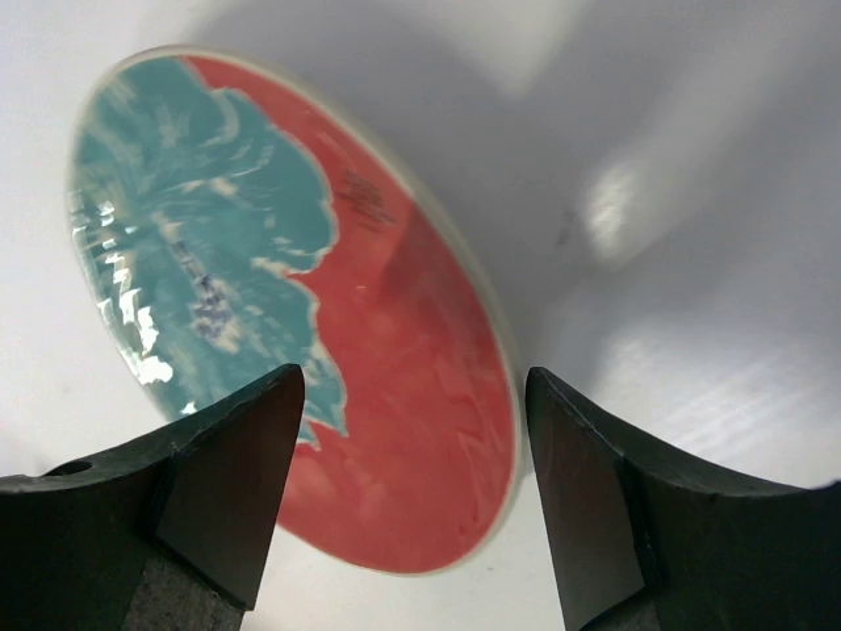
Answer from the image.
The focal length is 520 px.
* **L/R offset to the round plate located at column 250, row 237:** 0.06 m left.
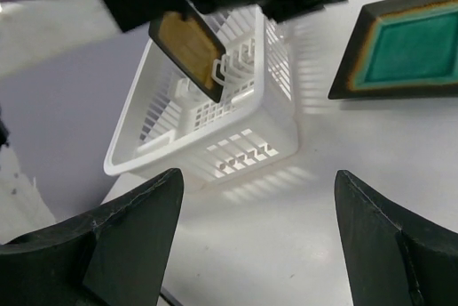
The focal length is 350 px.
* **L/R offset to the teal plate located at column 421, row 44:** 0.22 m right.
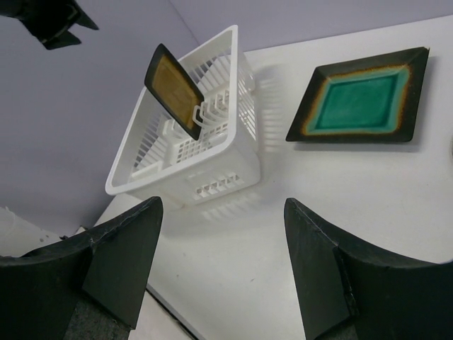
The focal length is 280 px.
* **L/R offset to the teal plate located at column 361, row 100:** 0.23 m right.
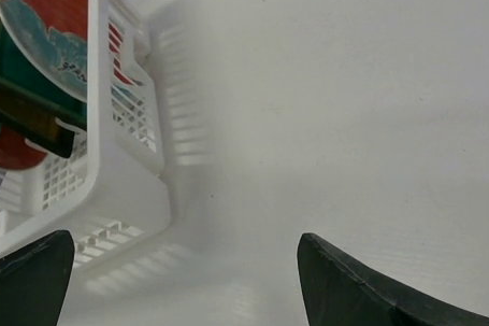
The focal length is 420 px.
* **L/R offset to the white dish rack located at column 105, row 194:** 0.08 m left.
